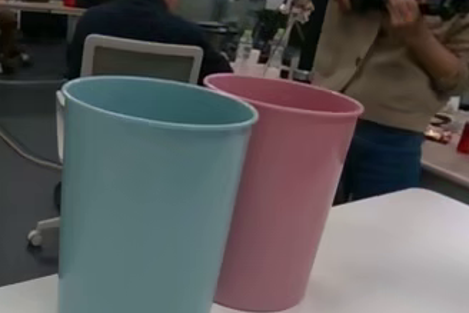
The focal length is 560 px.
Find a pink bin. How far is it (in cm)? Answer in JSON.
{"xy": [279, 192], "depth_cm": 51.4}
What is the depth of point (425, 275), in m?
0.716
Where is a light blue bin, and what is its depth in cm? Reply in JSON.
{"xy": [145, 215], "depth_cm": 40.2}
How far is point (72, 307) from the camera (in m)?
0.465
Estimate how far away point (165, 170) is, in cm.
38.5
